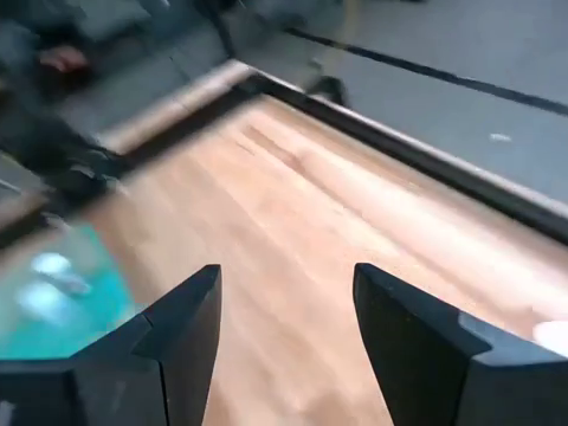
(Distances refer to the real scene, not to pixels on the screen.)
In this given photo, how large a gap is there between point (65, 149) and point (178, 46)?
314.9cm

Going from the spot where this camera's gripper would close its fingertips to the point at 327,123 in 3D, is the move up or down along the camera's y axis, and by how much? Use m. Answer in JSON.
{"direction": "up", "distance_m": 0.151}

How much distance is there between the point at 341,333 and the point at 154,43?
3446 mm

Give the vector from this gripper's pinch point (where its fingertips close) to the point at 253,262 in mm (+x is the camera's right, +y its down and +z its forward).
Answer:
(-37, 37, 323)

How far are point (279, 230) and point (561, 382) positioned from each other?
1.360 ft

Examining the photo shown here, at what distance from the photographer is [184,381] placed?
2.68 inches

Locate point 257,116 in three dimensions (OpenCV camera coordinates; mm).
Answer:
(-46, -163, 647)

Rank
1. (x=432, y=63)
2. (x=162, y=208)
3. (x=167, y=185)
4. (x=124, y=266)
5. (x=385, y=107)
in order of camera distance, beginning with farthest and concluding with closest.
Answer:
(x=432, y=63), (x=385, y=107), (x=167, y=185), (x=162, y=208), (x=124, y=266)

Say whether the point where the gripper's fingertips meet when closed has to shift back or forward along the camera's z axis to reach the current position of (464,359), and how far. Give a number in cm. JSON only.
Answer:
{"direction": "back", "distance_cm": 4.9}

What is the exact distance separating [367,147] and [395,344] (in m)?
0.461

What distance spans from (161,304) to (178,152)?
593 millimetres

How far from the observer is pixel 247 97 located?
681 millimetres

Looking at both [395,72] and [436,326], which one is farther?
[395,72]

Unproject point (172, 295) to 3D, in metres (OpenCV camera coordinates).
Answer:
(-0.025, 0.018, 0.082)

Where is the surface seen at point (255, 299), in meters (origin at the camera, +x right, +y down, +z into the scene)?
(-0.031, 0.091, 0.399)

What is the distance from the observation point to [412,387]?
0.249ft

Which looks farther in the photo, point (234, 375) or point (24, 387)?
point (234, 375)

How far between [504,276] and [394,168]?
0.586 feet

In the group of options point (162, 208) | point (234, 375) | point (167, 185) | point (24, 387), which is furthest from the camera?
point (167, 185)

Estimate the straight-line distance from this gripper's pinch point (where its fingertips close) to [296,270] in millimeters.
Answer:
304

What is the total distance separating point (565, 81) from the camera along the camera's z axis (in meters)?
1.788

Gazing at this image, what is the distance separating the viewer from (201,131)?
0.659m

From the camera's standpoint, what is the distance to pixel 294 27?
3015mm

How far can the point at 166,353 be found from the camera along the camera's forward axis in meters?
0.059

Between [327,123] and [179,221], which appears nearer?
[179,221]

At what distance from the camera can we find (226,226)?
483mm

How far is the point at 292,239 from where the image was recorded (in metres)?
0.442
